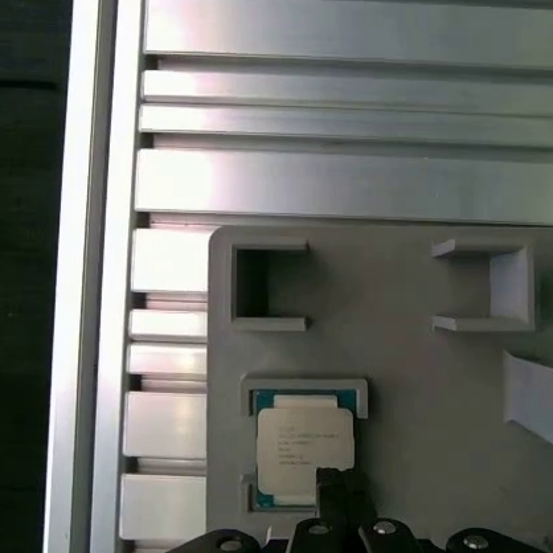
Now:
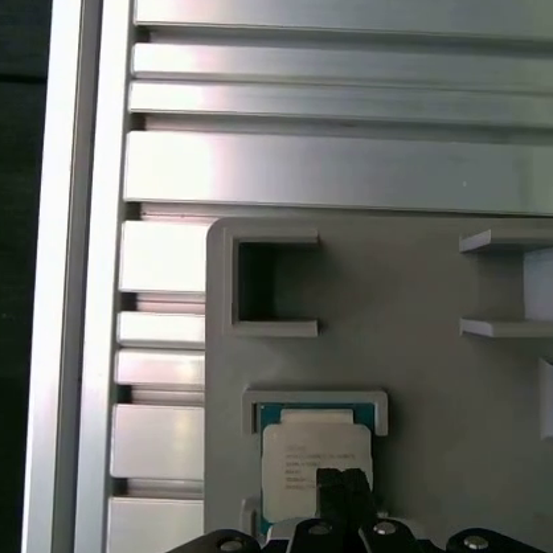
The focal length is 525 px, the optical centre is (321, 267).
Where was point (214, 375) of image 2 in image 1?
[215, 365]
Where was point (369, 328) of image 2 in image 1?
[353, 324]
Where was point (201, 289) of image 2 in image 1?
[204, 289]
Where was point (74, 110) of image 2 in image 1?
[91, 130]
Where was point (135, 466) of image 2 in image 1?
[145, 446]
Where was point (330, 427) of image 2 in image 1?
[316, 411]
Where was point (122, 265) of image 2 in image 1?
[133, 268]
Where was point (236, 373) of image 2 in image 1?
[234, 364]
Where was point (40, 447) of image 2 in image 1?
[61, 430]
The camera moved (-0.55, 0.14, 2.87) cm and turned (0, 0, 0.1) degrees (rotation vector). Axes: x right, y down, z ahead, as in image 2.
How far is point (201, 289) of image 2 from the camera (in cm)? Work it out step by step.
Match in image 1: (204, 289)
Lens distortion: small
With the camera's turn undone = (204, 289) rotated by (0, 0, -0.1) degrees = (204, 289)
Shift in x = 204 − 201 = 3 px, too small to triangulate
Depth by eye ≈ 22.7 cm
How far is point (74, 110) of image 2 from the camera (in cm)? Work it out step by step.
Match in image 1: (91, 130)
Lens distortion: small
With the camera's turn undone = (91, 130) rotated by (0, 0, -0.1) degrees = (91, 130)
Shift in y = 130 − 110 = 20 px
Pixels from centre = 130 − 267 = -137 px
Depth = (focal length × move down − pixels from centre × move ahead) / shift = (525 × 0.14 − (-137) × 2.87) / 20 = (73.5 − (-393.19)) / 20 = 466.69 / 20 = 23.3 cm
